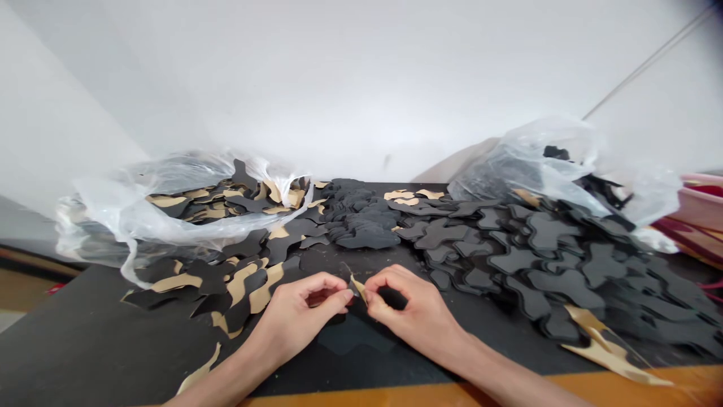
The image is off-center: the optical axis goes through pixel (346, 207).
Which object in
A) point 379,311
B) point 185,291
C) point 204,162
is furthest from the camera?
point 204,162

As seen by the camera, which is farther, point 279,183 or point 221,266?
point 279,183

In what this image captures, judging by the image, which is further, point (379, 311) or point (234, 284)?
point (234, 284)

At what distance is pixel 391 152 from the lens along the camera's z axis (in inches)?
21.63

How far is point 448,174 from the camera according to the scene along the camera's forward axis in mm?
611

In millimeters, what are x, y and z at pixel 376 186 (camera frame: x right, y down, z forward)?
(94, -87, 560)

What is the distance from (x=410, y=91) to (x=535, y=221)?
1.772 feet

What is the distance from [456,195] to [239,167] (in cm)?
57.2

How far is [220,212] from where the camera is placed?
36.0 cm

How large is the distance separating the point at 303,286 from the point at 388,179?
47.5 centimetres

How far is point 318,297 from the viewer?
23.4 cm

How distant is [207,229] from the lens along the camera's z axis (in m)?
0.277

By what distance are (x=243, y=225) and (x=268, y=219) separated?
52 millimetres

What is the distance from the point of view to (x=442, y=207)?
1.391ft

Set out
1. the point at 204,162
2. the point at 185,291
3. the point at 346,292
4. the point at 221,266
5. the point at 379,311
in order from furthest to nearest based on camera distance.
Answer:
1. the point at 204,162
2. the point at 221,266
3. the point at 185,291
4. the point at 346,292
5. the point at 379,311

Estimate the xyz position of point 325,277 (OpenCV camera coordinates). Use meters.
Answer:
(-0.025, 0.112, 0.214)

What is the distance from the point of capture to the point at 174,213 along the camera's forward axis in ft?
0.878

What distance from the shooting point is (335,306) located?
0.189m

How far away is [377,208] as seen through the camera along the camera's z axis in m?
0.392

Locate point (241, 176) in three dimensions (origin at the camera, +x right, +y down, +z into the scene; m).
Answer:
(-0.228, -0.088, 0.385)

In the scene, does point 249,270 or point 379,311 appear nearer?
point 379,311

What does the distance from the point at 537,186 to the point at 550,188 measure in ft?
0.058

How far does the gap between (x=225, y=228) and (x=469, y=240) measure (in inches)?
16.66
